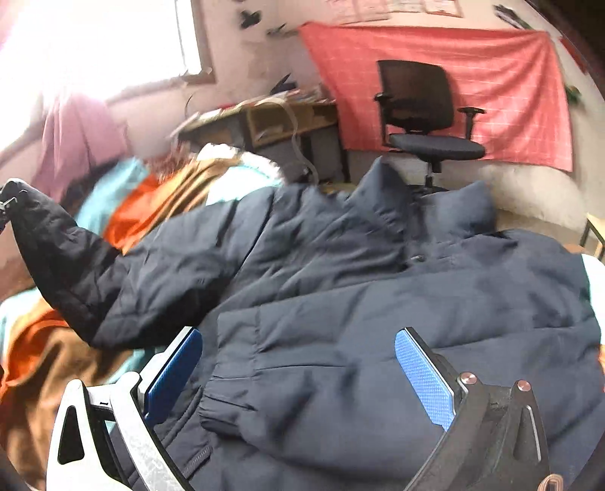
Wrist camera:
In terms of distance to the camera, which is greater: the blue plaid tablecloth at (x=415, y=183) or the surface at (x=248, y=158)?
No blue plaid tablecloth in this image

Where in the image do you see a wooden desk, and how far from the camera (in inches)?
(x=265, y=121), 28.2 inches

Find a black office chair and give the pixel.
(x=427, y=125)

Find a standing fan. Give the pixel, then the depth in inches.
No standing fan in view

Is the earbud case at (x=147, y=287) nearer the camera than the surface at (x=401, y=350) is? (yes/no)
Not in this picture

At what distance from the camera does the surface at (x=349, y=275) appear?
8.9 inches

